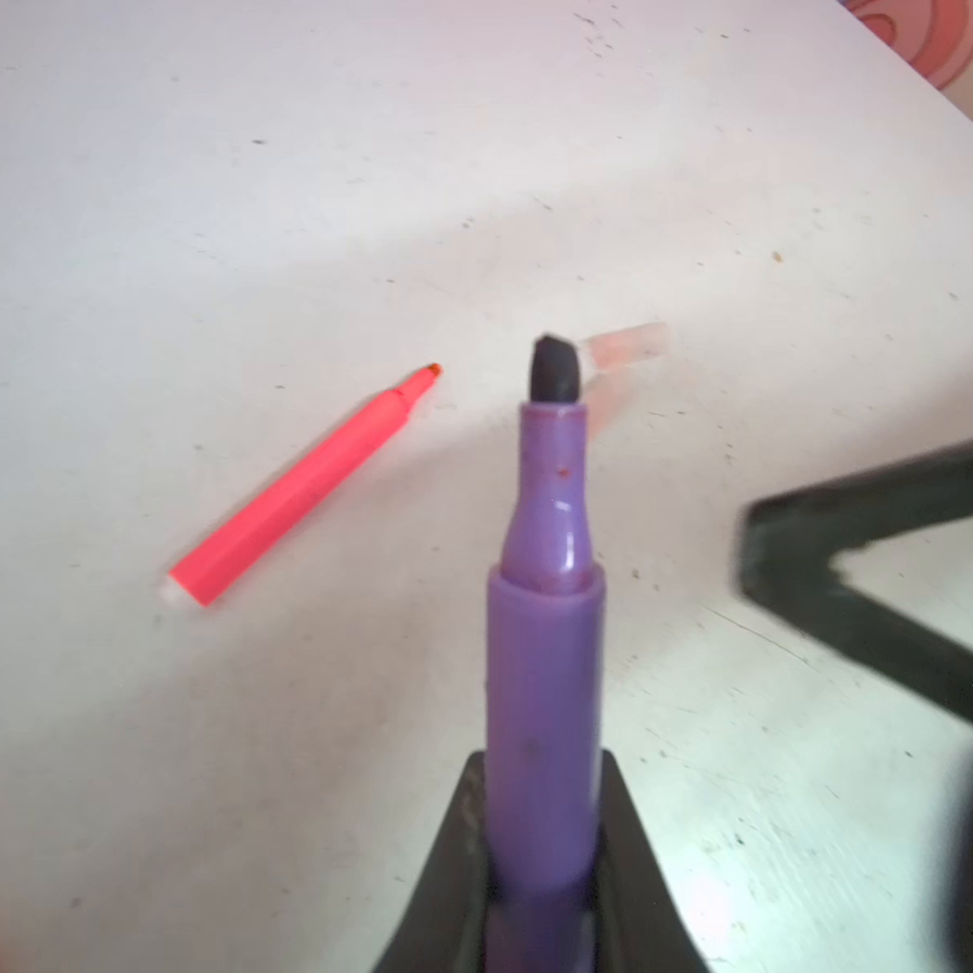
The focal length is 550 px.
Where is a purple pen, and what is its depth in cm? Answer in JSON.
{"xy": [546, 582], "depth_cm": 6.1}
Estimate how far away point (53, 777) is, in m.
0.150
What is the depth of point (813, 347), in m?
0.297
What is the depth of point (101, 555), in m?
0.175
